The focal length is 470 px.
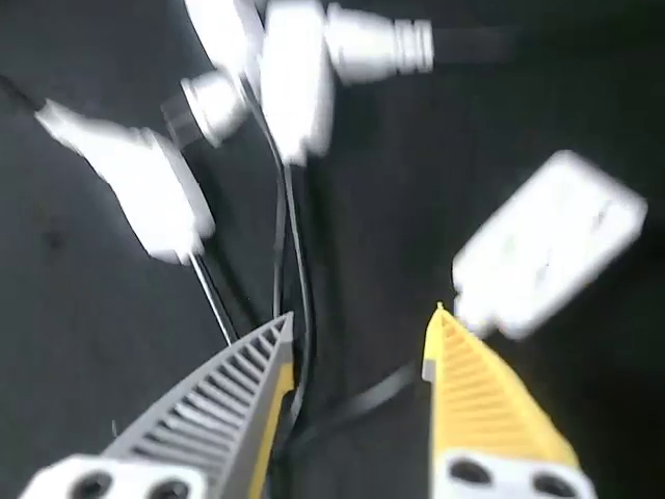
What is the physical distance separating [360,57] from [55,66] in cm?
20.5

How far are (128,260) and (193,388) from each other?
0.514ft

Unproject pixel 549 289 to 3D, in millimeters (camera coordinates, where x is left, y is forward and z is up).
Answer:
(-65, 141, -12)

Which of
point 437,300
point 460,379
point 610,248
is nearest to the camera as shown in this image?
point 460,379

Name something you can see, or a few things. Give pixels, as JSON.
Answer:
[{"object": "thin black cable", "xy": [306, 317]}]

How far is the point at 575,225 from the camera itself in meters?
0.140

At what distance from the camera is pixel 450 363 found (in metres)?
0.105

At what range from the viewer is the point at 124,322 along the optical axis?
8.96 inches

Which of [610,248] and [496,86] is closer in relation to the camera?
[610,248]

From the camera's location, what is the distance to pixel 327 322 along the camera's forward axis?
184mm

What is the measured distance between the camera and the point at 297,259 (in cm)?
19.0

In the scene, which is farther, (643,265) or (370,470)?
(370,470)

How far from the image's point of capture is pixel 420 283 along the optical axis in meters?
0.172

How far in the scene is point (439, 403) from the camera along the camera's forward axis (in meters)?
0.093

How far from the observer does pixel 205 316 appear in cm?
20.9

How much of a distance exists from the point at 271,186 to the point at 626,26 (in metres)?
0.143

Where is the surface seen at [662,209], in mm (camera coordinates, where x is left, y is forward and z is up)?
(-102, 145, 13)

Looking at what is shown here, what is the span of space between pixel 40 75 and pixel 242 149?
167 millimetres
